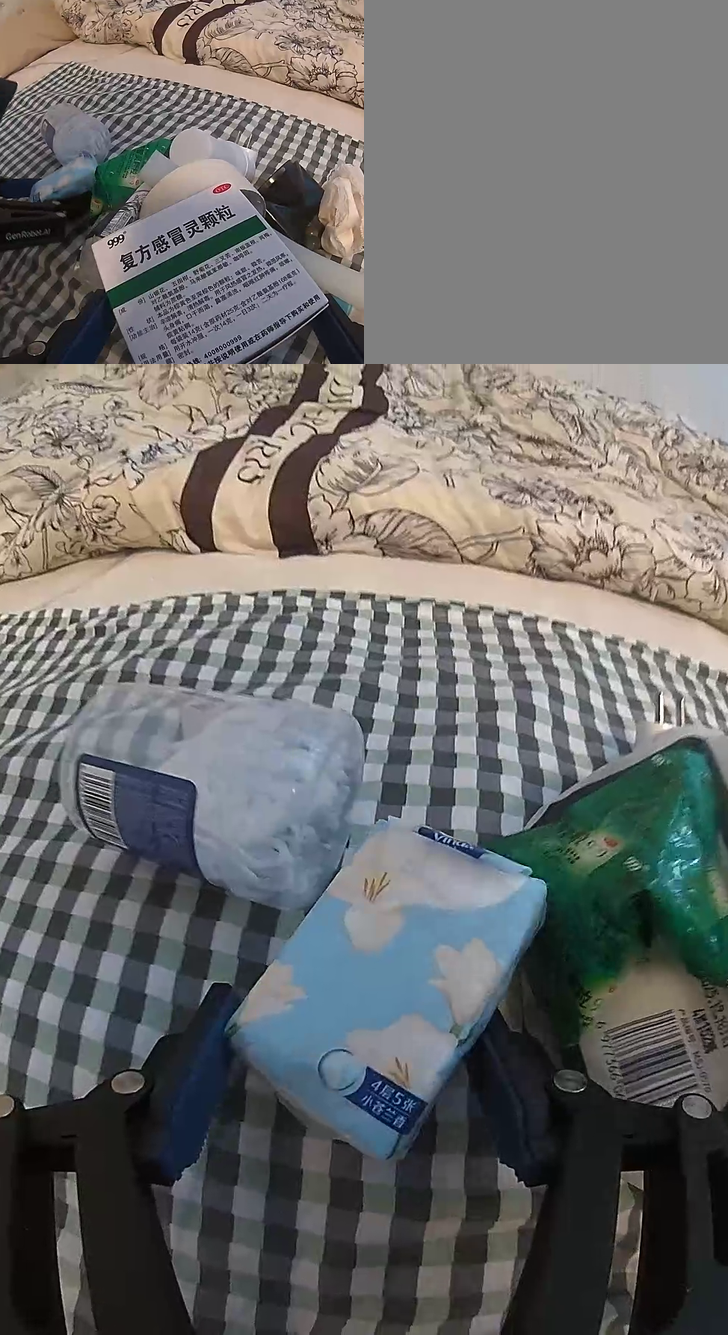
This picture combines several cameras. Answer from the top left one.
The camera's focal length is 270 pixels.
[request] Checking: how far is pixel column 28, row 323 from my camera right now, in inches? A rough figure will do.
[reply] Depth: 6 in.
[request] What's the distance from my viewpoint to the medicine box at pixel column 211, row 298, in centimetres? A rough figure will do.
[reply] Its depth is about 9 cm.
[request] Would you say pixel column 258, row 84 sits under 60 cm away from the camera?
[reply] Yep
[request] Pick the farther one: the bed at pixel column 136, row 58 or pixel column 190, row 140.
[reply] Looks like the bed at pixel column 136, row 58.
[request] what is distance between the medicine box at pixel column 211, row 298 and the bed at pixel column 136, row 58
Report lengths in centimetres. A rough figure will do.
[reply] ~56 cm
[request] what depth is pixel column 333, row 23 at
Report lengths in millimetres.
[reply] Pixel column 333, row 23 sits about 475 mm away.
